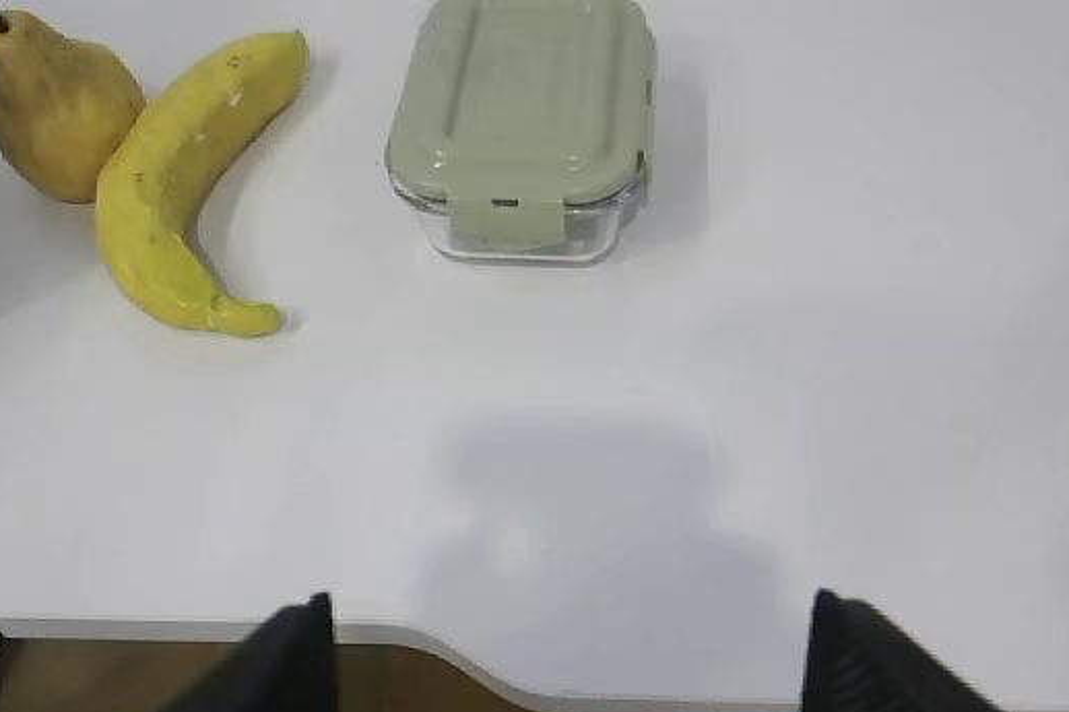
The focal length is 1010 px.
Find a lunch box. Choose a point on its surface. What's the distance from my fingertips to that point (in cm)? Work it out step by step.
Where the fingertips would meet: pixel (568, 669), depth ≈ 12.1 cm
Lunch box: pixel (523, 122), depth ≈ 40.7 cm
Forward = object depth - fingertip depth = 40.7 - 12.1 = 28.6 cm
Right of the fingertips ≈ -2.1 cm
Down from the fingertips ≈ -15.9 cm
Straight-line distance = √(forward² + right² + down²) = √(28.6² + (-2.1)² + (-15.9)²) = 32.8 cm
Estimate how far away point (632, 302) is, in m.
0.429
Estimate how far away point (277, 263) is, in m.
0.449
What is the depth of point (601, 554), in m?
0.362
